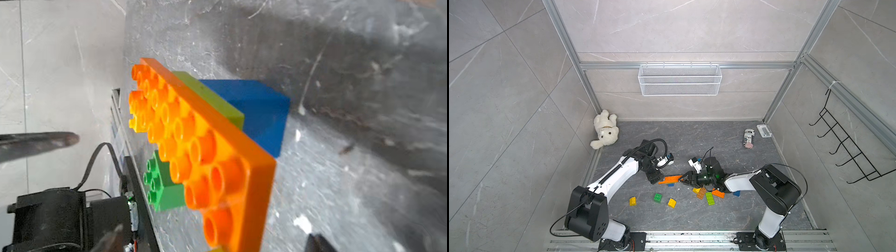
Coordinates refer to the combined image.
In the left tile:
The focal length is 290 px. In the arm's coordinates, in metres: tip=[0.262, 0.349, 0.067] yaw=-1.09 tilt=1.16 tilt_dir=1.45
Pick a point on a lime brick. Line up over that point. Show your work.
Lime brick: pixel (212, 97)
Going straight down, the gripper lands at: (337, 218)
Offset right in the picture ≈ -0.028 m
Offset up in the picture ≈ 0.047 m
Picture right, in the arm's axes = (cos(yaw), sin(yaw)) = (cos(-1.09), sin(-1.09)) = (0.462, -0.887)
Picture up, in the arm's axes = (-sin(yaw), cos(yaw)) = (0.887, 0.462)
Move = offset right × picture right + offset up × picture up = -0.028 × (0.462, -0.887) + 0.047 × (0.887, 0.462) = (0.029, 0.047) m
Target = tip + move = (0.262, 0.349) + (0.029, 0.047) = (0.291, 0.396) m
Distance to move = √(0.029² + 0.047²) = 0.055 m
Lined up before the move (within 0.02 m)? 0.055 ≥ 0.02, so no
